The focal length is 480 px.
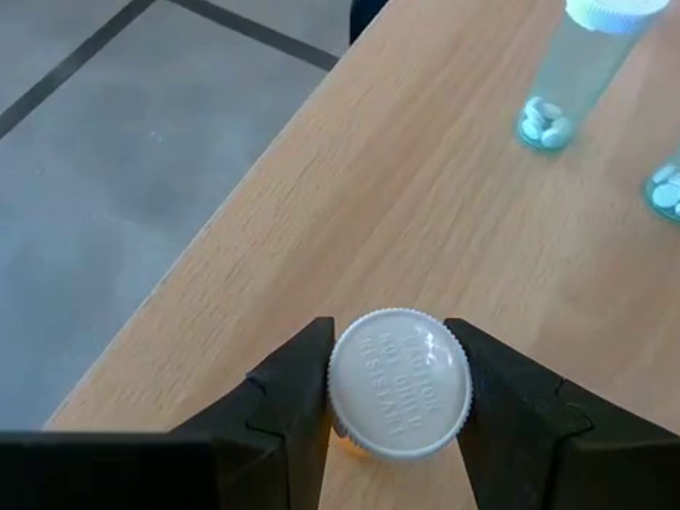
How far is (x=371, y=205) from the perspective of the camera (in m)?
0.17

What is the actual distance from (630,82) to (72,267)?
132.3 centimetres

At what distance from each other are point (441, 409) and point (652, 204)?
135 millimetres

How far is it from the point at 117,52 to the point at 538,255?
67.83 inches

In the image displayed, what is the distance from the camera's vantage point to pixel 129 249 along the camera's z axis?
4.096ft

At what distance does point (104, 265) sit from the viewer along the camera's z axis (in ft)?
4.04

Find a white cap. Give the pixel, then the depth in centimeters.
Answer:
(397, 386), 8.0 centimeters

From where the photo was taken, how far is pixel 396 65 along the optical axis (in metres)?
0.20

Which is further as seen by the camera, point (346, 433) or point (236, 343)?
point (236, 343)

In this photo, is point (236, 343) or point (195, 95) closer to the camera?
point (236, 343)

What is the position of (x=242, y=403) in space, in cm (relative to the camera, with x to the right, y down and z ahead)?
(-1.3, 2.1, 6.6)

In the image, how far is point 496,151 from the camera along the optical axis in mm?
177

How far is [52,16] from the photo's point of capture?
5.321ft

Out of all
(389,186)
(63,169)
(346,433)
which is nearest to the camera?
(346,433)

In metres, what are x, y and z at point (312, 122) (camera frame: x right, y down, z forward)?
(-0.010, -0.051, 0.183)

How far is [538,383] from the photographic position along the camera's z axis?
0.07 m

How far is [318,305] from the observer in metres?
0.15

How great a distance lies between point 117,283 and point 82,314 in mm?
109
